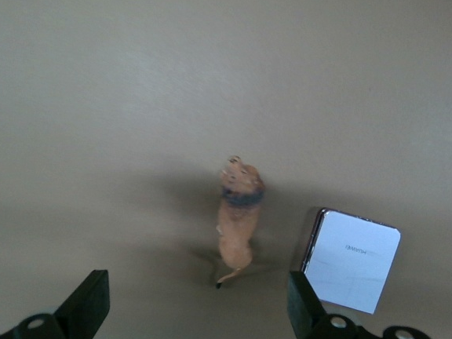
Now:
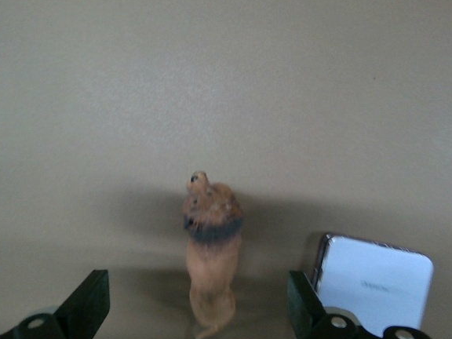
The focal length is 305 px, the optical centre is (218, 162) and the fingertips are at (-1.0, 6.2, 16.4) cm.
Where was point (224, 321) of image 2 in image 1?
[244, 266]
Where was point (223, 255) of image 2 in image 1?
[248, 217]
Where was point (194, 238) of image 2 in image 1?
[228, 203]
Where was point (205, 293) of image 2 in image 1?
[232, 244]
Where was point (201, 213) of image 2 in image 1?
[237, 185]
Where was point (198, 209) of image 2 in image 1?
[235, 182]
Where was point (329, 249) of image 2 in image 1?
[324, 220]
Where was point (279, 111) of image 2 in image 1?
[292, 110]
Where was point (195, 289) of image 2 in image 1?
[224, 241]
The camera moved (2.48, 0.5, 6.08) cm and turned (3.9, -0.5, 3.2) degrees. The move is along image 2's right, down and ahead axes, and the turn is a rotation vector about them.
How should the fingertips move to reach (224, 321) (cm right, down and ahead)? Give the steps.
In image 1: (244, 266)
Lens distortion: small
With the camera's turn undone = (244, 266) rotated by (-3.9, 0.5, -3.2) degrees = (254, 288)
Disparity in y = 288 - 321 = -33 px
Pixels from centre = 288 - 162 = 126 px
Depth = (focal length * move down - pixels from centre * move ahead) / disparity = (305 * 0.5 - 126 * 6.08) / (-33) = (152.5 - 766.08) / (-33) = -613.58 / (-33) = 18.6 cm
Right of the camera = (x - centre x) * depth / focal length = (224 - 218) * 18.6 / 305 = 0.4 cm
Down from the camera = (y - centre y) * depth / focal length = (321 - 162) * 18.6 / 305 = 9.7 cm
Offset = (right, down, depth) - fingertips = (0.4, 9.7, 18.6) - (-1.0, 6.2, 16.4) = (1.4, 3.5, 2.2) cm
Between the fingers? no
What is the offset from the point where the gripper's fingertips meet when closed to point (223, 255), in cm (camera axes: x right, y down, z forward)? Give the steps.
In image 1: (248, 217)
Lens distortion: small
With the camera's turn undone = (248, 217) rotated by (-3.9, 0.5, -3.2) degrees = (255, 237)
Disparity in x = 255 - 223 = 32 px
Pixels from centre = 255 - 218 = 37 px
Depth = (focal length * move right - pixels from centre * move ahead) / disparity = (305 * 2.48 - 37 * 6.08) / 32 = (756.4 - 224.96) / 32 = 531.44 / 32 = 16.6 cm
Right of the camera = (x - centre x) * depth / focal length = (223 - 218) * 16.6 / 305 = 0.3 cm
Down from the camera = (y - centre y) * depth / focal length = (255 - 162) * 16.6 / 305 = 5.1 cm
Offset = (right, down, depth) - fingertips = (0.3, 5.1, 16.6) - (-1.0, 6.2, 16.4) = (1.3, -1.1, 0.2) cm
Between the fingers? maybe
